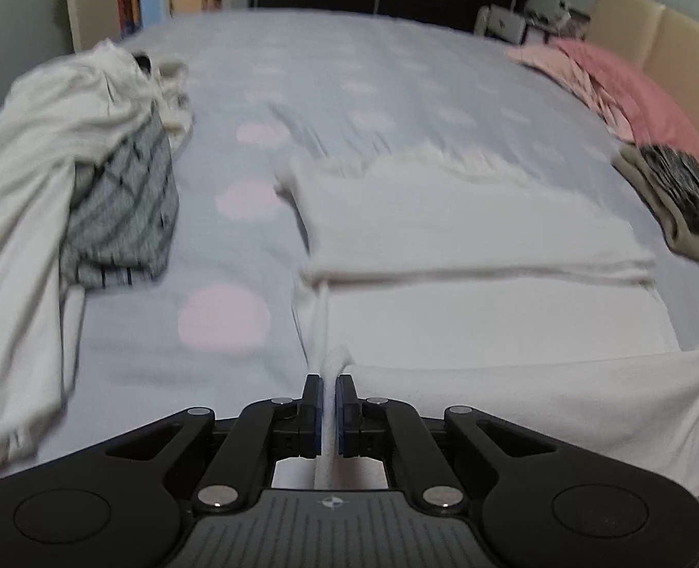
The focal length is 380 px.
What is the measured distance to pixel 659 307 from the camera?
0.38 m

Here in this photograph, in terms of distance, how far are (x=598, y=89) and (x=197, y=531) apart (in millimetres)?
1348

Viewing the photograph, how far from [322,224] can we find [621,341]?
0.33m

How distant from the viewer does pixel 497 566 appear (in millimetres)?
42

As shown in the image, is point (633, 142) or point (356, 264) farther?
point (633, 142)

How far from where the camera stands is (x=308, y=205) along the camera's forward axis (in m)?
0.36

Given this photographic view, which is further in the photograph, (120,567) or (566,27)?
(566,27)

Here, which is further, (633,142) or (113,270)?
(633,142)

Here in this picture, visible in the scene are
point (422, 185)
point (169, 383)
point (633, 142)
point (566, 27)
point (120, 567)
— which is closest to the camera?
point (120, 567)

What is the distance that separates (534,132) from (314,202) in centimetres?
53.7

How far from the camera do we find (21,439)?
173mm

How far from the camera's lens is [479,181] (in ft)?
1.55

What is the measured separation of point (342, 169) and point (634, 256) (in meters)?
0.42

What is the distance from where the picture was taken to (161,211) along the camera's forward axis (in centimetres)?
32.8

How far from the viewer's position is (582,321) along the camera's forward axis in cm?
33.7

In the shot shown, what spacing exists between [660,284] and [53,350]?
0.69 metres

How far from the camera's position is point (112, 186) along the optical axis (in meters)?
0.32

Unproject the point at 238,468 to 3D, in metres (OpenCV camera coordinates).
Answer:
(-0.022, 0.036, 0.067)

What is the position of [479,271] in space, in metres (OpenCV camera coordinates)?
(0.125, -0.012, 0.354)

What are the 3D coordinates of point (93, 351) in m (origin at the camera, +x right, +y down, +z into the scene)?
(-0.199, 0.052, 0.249)

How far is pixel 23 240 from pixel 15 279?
36mm

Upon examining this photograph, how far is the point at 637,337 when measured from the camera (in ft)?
1.10

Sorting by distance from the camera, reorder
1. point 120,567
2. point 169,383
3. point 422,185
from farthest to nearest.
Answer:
point 422,185
point 169,383
point 120,567
